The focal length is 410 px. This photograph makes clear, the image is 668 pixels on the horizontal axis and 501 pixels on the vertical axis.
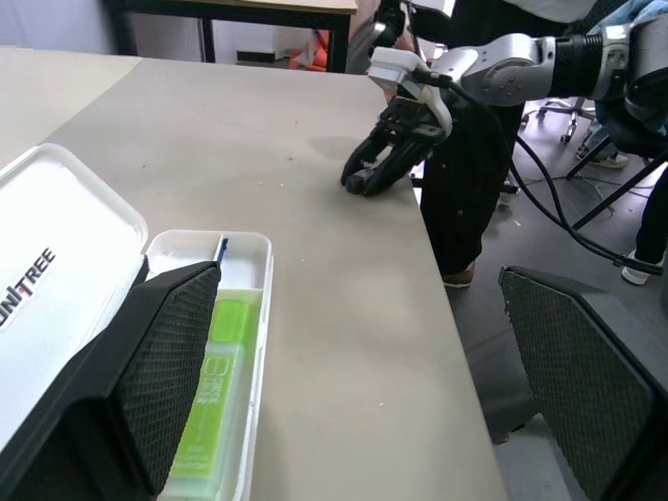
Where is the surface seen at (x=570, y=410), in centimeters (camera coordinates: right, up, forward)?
(4.3, -2.9, 7.4)

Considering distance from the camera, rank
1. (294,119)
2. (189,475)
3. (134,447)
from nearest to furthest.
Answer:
(134,447) < (189,475) < (294,119)

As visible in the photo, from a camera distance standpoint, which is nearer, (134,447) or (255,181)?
(134,447)

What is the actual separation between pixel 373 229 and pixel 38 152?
239 millimetres

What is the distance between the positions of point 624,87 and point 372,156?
21.6 cm

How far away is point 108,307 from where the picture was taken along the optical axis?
0.227 meters

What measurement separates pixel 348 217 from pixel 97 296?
0.208 metres

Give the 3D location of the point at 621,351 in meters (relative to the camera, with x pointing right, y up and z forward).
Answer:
(0.045, -0.016, 0.064)

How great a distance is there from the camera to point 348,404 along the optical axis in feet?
0.733

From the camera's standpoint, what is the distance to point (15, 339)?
0.588ft

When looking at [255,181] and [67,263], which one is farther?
[255,181]

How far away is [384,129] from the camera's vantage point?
15.18 inches

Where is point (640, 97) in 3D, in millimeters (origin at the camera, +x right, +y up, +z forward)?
(238, 121, 314)

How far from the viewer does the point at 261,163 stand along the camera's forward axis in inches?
16.83

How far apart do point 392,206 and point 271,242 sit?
127 millimetres

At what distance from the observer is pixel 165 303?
2.84 inches

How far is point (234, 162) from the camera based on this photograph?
0.424 meters

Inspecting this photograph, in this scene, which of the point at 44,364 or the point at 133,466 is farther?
the point at 44,364

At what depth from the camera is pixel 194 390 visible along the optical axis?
0.085 m

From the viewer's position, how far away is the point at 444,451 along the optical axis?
208 mm

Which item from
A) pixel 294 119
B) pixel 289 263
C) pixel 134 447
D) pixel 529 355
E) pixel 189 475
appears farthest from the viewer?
pixel 294 119

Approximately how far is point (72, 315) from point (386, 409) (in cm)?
17.1
